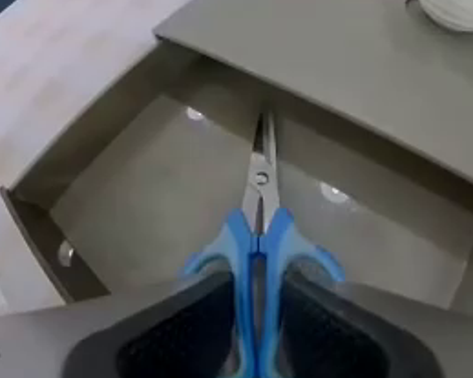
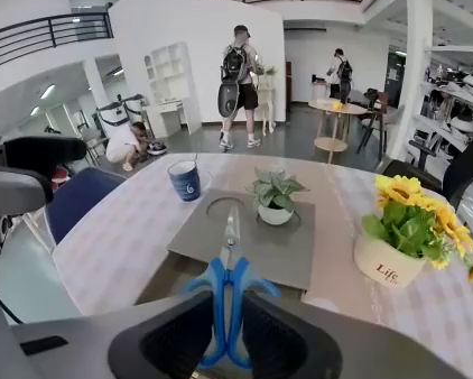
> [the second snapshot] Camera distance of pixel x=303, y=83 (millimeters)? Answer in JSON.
{"value_mm": 4753}
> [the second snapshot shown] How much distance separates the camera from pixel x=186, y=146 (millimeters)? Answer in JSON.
{"value_mm": 3057}
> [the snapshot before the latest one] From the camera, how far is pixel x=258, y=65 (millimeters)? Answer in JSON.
{"value_mm": 135}
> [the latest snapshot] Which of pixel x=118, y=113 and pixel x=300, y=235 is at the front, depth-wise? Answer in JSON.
{"value": "pixel x=300, y=235"}
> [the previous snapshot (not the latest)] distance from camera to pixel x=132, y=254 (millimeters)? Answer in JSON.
{"value_mm": 155}
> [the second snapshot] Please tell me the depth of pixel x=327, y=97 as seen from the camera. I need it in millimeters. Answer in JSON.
{"value_mm": 4624}
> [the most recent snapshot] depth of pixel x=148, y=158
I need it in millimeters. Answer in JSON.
{"value_mm": 2824}
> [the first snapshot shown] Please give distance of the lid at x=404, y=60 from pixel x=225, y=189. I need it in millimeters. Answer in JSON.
{"value_mm": 125}
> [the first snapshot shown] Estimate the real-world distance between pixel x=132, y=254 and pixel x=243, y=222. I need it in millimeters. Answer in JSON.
{"value_mm": 72}
